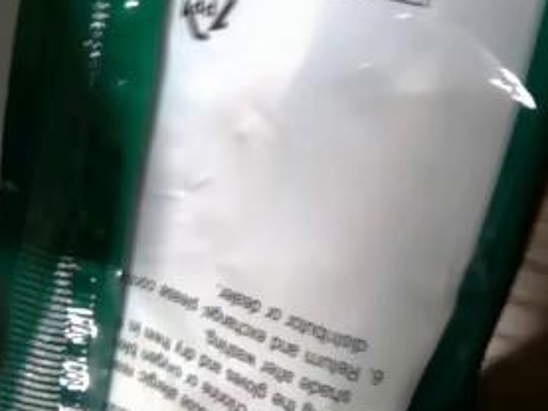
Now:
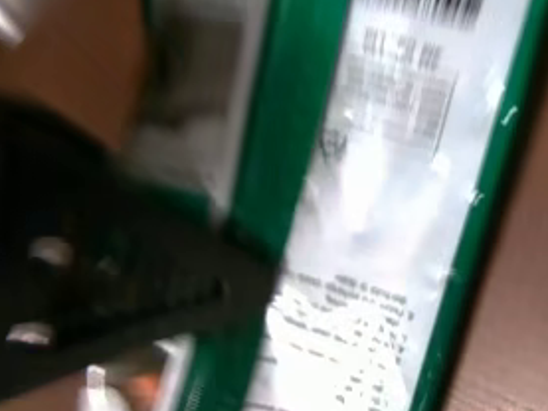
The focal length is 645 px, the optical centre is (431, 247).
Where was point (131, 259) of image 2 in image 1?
moved
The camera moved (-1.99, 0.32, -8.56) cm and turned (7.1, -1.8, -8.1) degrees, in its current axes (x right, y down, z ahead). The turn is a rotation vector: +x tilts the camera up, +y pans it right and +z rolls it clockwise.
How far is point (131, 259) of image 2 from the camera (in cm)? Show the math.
Same point in image 1: it moved, so can't triangulate
Estimated depth: about 15.0 cm
